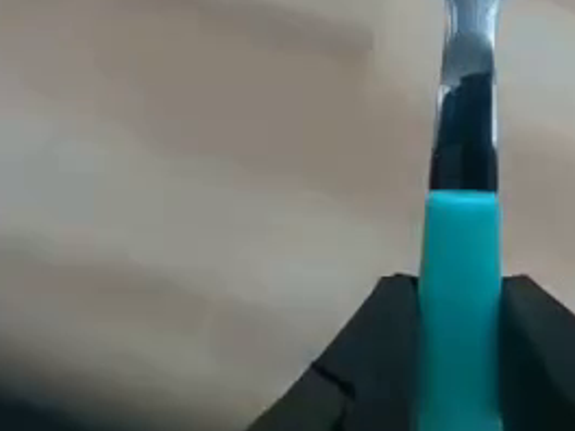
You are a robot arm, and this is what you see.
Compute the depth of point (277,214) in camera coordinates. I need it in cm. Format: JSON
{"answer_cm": 24.1}
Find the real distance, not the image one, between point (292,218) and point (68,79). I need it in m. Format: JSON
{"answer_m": 0.082}
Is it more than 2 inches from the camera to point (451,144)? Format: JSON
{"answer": true}
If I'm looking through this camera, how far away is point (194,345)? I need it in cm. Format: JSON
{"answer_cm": 24.4}
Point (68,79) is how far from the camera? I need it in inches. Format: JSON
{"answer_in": 9.1}
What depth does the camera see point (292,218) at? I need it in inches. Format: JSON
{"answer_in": 9.5}
